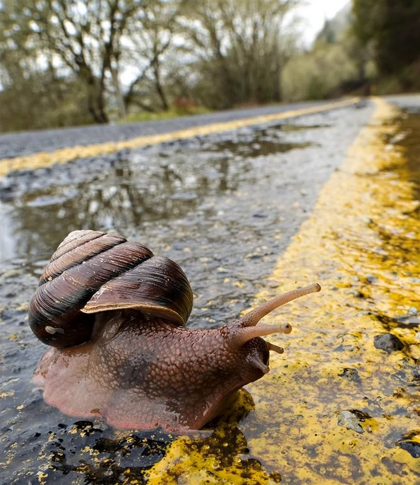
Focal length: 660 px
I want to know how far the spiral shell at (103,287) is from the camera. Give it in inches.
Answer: About 5.2 inches.
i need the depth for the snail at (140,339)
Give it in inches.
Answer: About 5.1 inches.
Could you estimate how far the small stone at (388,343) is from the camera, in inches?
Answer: About 5.0 inches.
